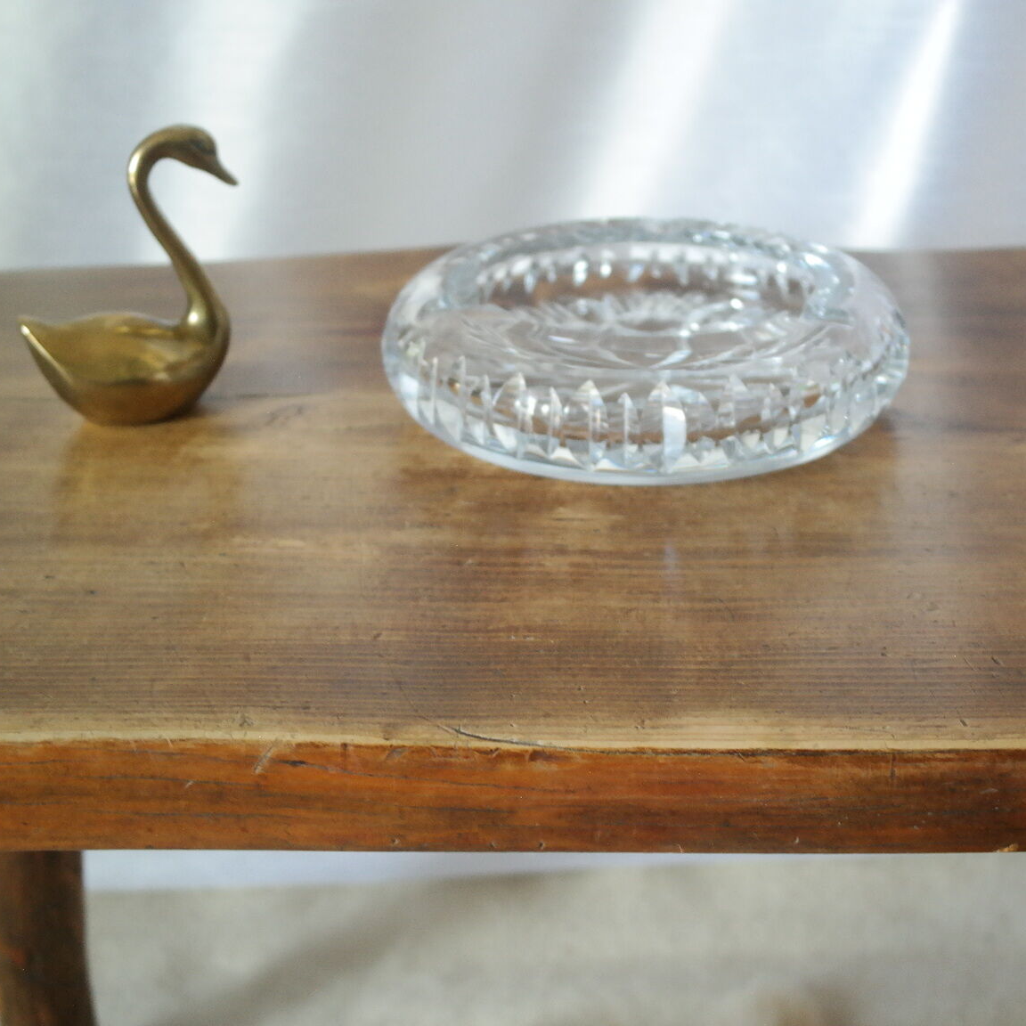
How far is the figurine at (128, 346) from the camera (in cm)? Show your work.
Edge pixels: (234, 177), (78, 412)
Real size ≈ 10.2 cm
Size in the image = √((234 - 78)² + (412 - 177)²) = 282 px
Focal length ≈ 1970 px
Depth = focal length × real size / size in the image = 1970 × 10.2 / 282 = 71.3 cm
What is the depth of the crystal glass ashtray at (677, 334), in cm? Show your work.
Edge pixels: (381, 350), (909, 350)
Real size ≈ 19.5 cm
Size in the image = 909 - 381 = 528 px
Depth = focal length × real size / size in the image = 1970 × 19.5 / 528 = 72.8 cm
